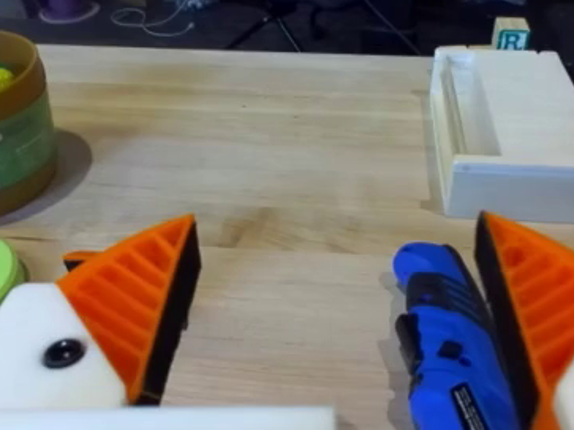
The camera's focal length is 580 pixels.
Input: Which one's further back, the spot at [45, 242] or the spot at [449, 290]?
Output: spot at [45, 242]
Input: Is it the spot at [329, 15] or the spot at [554, 16] that's farther from the camera?
Output: spot at [329, 15]
Input: what depth is the spot at [551, 71] at
In inches, please. Digits only.
Output: 19.0
Input: Determine the distance from the spot at [329, 15] to the spot at [225, 13]. In inches, please. Digits only.
Output: 22.8
Input: If you measured from the camera, how much farther would the spot at [225, 13] be than the spot at [410, 37]? In inches, please. Digits only.
Output: 59.7
Input: The spot at [449, 290] and the spot at [554, 16]: distance? In inches, please. Digits only.
Output: 15.1
